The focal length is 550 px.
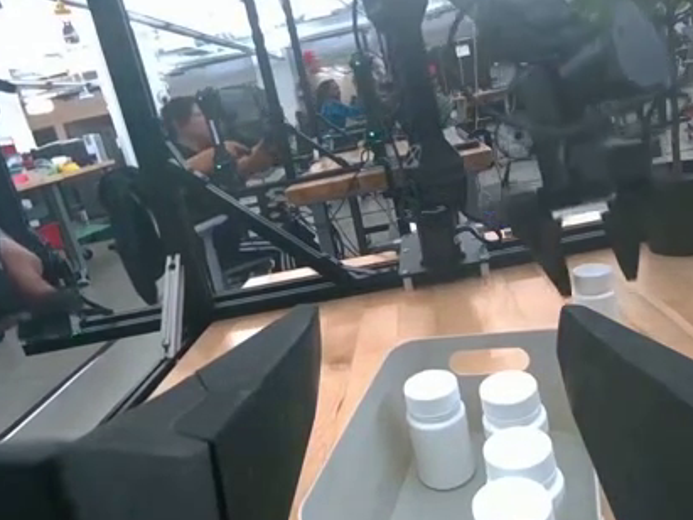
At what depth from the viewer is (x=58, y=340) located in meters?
0.857

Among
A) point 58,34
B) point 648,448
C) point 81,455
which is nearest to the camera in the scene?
point 81,455

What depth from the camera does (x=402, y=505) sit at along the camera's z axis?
363 mm

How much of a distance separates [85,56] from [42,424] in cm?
319.6

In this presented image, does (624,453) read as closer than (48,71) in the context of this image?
Yes

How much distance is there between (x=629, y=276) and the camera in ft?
1.681

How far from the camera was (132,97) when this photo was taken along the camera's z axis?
75.7 centimetres

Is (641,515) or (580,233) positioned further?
(580,233)

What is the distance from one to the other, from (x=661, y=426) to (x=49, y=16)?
205.57 inches

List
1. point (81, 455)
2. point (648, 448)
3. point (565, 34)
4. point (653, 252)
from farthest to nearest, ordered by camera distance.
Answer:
point (653, 252)
point (565, 34)
point (648, 448)
point (81, 455)

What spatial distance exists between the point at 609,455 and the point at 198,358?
25.91 inches

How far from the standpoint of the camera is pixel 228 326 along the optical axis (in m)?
0.785

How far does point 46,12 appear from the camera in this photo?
433.2 cm

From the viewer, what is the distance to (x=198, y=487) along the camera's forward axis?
5.8 centimetres

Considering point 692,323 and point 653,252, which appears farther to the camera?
point 653,252

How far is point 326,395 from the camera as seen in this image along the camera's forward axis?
529 millimetres

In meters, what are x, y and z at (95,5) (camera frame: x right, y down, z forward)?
(-0.323, -0.329, 0.726)

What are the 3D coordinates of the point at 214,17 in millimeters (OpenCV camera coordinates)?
(-1026, -1907, 4349)

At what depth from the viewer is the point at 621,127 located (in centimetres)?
43.5

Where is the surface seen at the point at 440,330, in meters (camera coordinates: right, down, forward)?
(0.107, 0.078, 0.610)

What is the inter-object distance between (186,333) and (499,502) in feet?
1.951

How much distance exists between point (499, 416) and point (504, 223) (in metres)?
0.202

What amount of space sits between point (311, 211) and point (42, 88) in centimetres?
346.0
